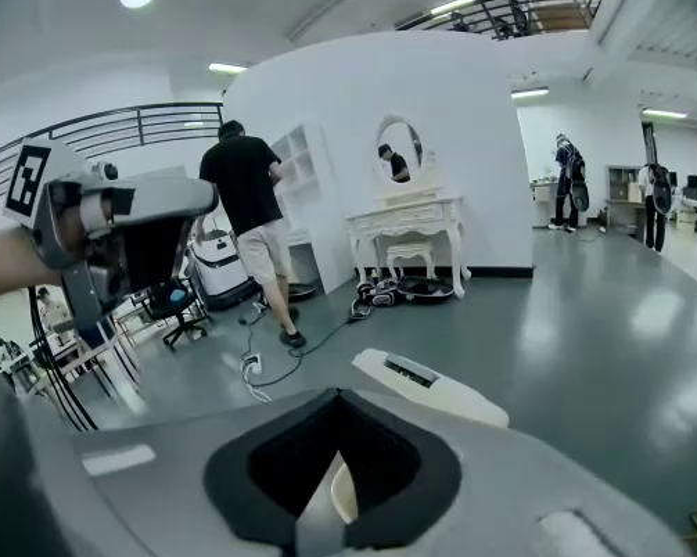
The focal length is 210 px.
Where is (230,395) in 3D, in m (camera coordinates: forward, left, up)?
(1.013, 0.683, -0.682)

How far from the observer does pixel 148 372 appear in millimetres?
1339

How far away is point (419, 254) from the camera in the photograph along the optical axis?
1.671 metres

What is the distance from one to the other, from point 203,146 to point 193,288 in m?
2.553

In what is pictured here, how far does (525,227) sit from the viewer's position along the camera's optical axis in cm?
137.4

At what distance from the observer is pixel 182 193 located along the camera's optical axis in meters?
0.119

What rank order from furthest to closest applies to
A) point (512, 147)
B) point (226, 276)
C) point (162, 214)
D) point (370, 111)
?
point (226, 276), point (370, 111), point (512, 147), point (162, 214)

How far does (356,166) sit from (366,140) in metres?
0.282

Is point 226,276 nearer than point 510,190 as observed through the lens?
No

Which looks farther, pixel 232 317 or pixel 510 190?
pixel 232 317

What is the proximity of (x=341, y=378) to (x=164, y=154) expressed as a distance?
3.954 m

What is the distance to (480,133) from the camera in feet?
4.282

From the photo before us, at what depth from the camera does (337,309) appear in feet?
5.972

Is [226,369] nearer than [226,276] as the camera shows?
Yes

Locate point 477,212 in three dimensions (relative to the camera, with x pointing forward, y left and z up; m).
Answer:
(1.559, -1.067, 0.548)

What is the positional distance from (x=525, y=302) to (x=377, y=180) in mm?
1639

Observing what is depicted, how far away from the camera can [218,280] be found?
2.480m

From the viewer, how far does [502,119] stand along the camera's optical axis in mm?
1169

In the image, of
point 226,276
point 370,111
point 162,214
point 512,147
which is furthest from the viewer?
point 226,276

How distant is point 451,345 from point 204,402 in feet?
4.834

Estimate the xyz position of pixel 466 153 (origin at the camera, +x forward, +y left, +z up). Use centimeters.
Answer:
(142.5, -94.3, 100.2)

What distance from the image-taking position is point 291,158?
2255 millimetres

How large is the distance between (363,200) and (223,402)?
2122 millimetres
